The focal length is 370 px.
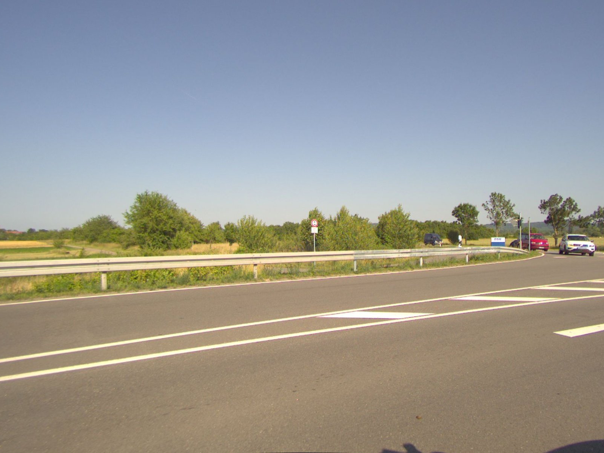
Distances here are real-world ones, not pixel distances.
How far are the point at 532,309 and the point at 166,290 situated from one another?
24.9ft

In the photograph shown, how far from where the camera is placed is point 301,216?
3512 cm

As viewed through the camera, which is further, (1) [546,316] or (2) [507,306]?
(2) [507,306]

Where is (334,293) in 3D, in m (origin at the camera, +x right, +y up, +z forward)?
(0.71, -1.42, 8.17)

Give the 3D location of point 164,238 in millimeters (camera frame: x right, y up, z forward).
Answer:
(-22732, -1961, 61624)

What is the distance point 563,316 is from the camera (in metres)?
6.45

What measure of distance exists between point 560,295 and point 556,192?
72280 millimetres

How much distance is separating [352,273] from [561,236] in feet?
87.1

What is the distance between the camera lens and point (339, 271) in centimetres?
1255

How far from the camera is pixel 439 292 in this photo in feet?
28.3

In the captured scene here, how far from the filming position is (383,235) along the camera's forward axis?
142 ft

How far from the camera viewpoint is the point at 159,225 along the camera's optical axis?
197ft

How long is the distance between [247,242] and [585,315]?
36130 mm

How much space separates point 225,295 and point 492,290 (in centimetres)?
643

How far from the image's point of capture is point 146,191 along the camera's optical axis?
61216 mm

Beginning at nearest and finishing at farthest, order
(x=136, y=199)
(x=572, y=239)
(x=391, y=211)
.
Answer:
(x=572, y=239) < (x=391, y=211) < (x=136, y=199)

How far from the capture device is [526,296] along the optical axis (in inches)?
329

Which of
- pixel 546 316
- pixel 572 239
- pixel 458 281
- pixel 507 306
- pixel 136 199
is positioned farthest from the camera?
pixel 136 199

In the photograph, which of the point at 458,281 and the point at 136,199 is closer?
the point at 458,281

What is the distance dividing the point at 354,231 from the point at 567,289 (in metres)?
26.0

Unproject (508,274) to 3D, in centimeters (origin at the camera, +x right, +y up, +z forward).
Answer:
(701, -156, 1250)

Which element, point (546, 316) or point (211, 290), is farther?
point (211, 290)

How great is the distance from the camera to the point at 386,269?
13.4 meters
